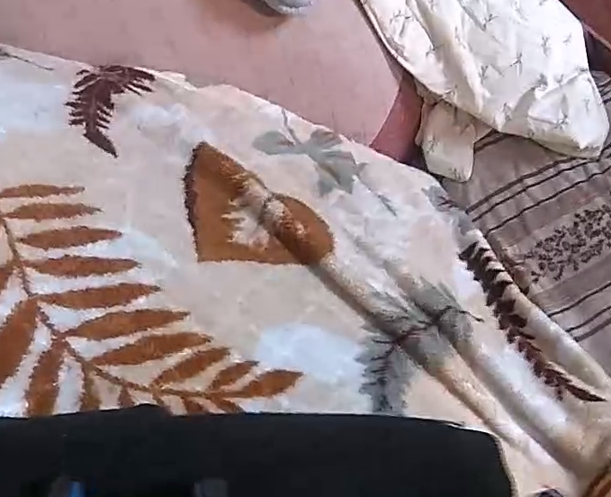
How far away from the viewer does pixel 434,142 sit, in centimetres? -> Approximately 69.4 cm.
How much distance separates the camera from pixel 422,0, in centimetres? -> Looks like 62.6 cm.
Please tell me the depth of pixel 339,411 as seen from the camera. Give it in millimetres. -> Estimated at 246 mm.
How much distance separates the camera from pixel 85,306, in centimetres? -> That's 19.8 cm.
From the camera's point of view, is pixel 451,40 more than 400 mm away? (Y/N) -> Y
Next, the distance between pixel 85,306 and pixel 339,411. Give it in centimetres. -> Around 12.2 cm, point to point.
